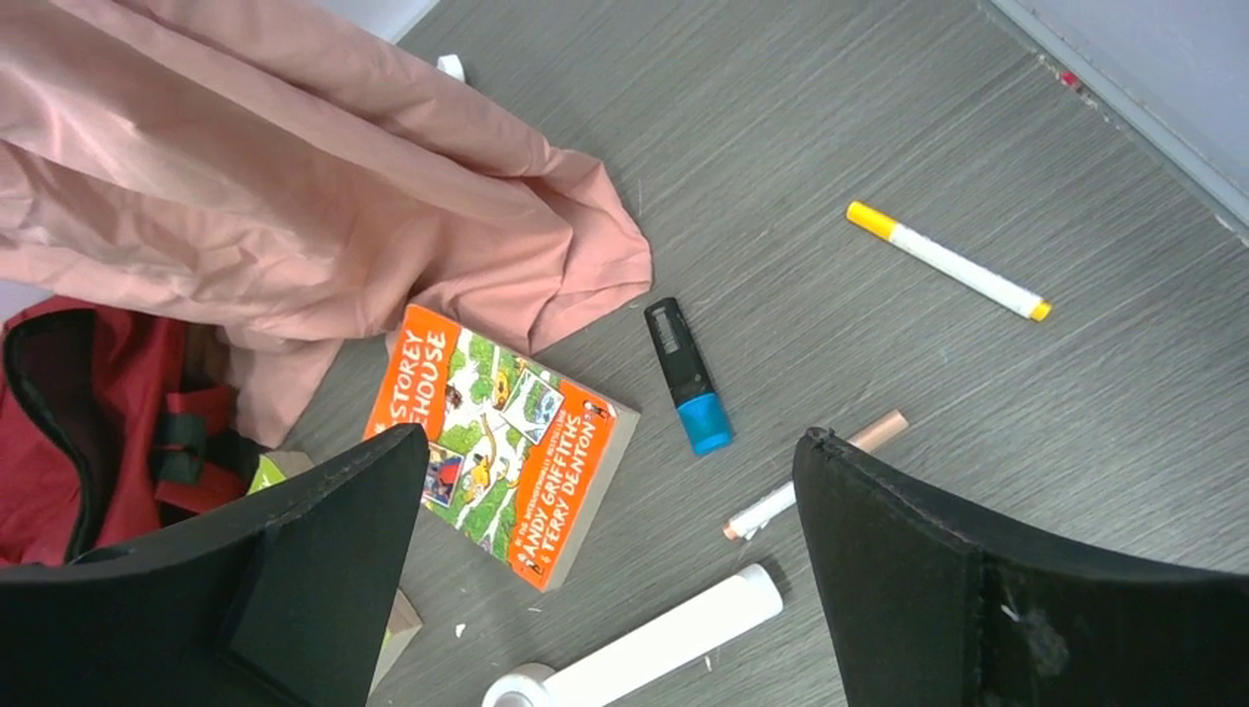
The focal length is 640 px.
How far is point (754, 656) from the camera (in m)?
0.371
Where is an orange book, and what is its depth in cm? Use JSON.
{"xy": [502, 444], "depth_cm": 43.9}
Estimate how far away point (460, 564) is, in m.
0.467
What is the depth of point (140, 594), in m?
0.061
